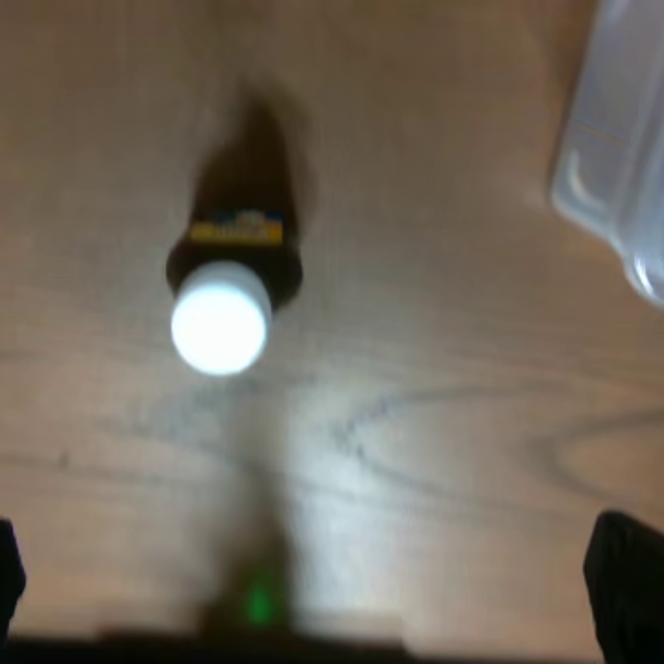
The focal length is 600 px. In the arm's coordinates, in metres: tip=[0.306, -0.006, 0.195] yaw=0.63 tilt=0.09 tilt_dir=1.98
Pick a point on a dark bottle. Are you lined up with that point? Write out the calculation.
Dark bottle: at (233, 268)
Where the gripper would land: (279, 330)
Offset right in the image: about -0.014 m
Offset up in the image: about 0.018 m
Image right, in the arm's axes = (cos(yaw), sin(yaw)) = (cos(0.63), sin(0.63)) = (0.808, 0.589)
Image up, in the arm's axes = (-sin(yaw), cos(yaw)) = (-0.589, 0.808)
Move = offset right * image right + offset up * image up = -0.014 * (0.808, 0.589) + 0.018 * (-0.589, 0.808) = (-0.022, 0.006) m
New position = tip + move = (0.306, -0.006) + (-0.022, 0.006) = (0.284, 0.000) m
Distance to move = sqrt((-0.022)^2 + 0.006^2) = 0.023 m
Lined up (within 0.02 m)? 0.023 >= 0.02, so no
